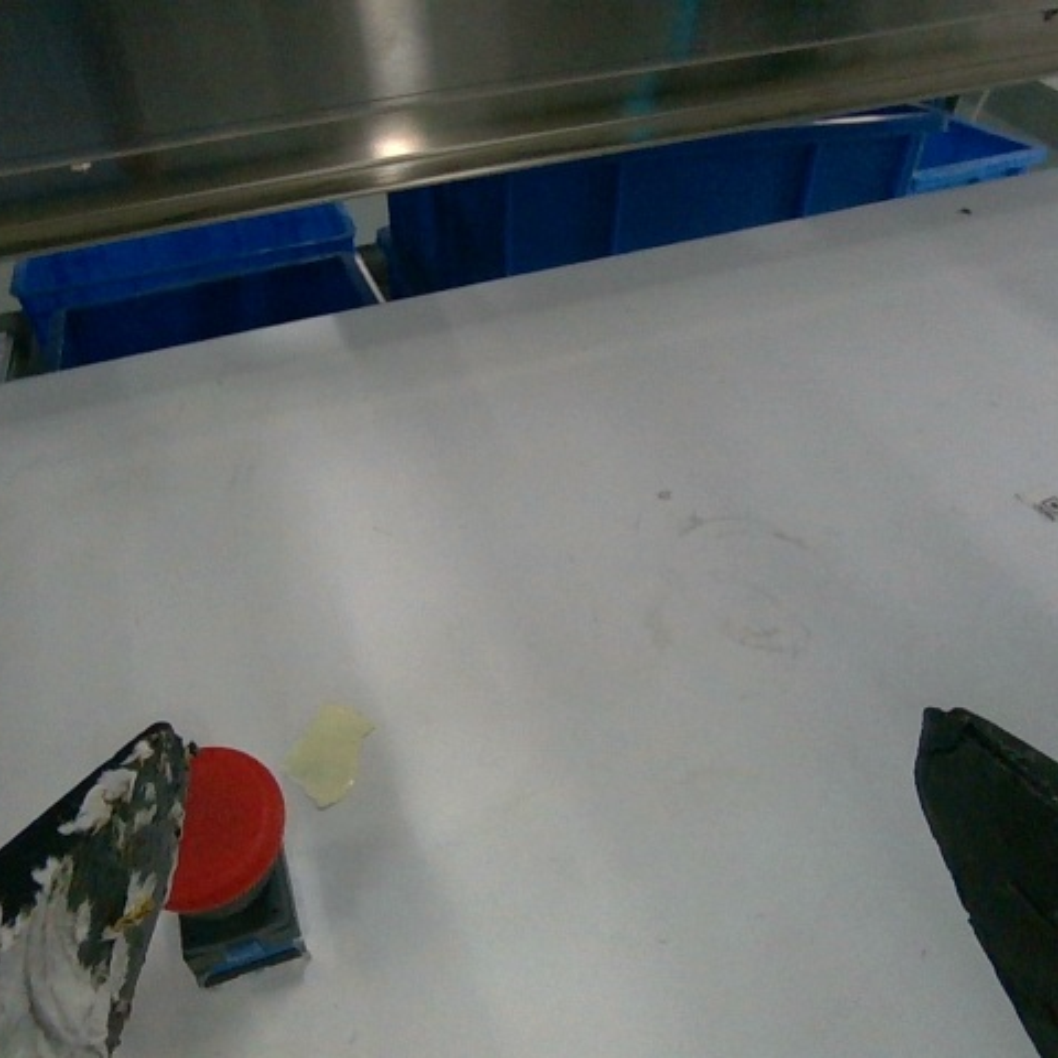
Let's figure out how wide the yellowish scrap at x=331, y=754 is.
A. 4.2 cm B. 2.3 cm

B

which one is more distant the yellowish scrap at x=331, y=754 or the red button at x=225, y=829
A. the yellowish scrap B. the red button

A

Let me check the distance from the red button at x=225, y=829 to the yellowish scrap at x=331, y=754.
A. 9.2 cm B. 3.0 cm C. 1.7 cm D. 5.2 cm

A

